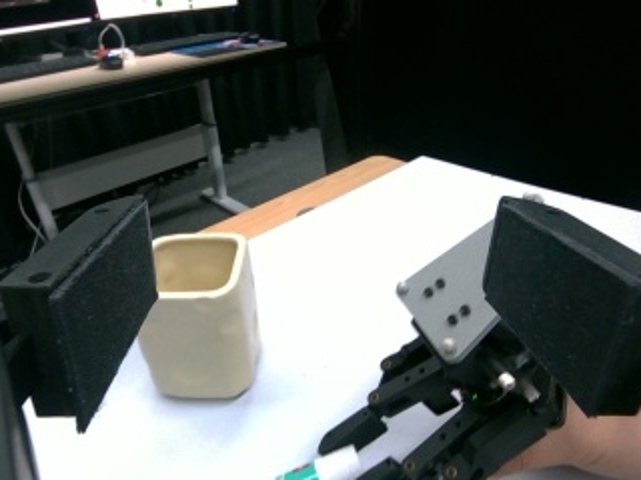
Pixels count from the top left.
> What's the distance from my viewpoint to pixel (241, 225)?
24 inches
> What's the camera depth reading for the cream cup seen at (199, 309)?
11 inches
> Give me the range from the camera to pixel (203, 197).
84 inches
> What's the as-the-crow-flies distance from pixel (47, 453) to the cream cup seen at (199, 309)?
7 inches
